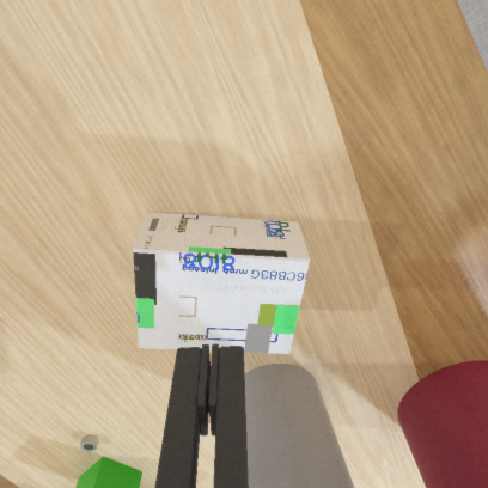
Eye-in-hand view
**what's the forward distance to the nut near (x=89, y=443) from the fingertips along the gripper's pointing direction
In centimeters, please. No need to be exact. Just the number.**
5

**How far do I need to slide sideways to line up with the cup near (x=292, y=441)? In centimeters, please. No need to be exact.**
3 right

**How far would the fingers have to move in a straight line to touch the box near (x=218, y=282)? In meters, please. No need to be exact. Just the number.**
0.03

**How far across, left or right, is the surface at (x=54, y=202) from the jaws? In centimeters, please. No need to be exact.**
7 left

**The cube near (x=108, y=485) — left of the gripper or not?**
Yes.

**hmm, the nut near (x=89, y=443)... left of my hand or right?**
left

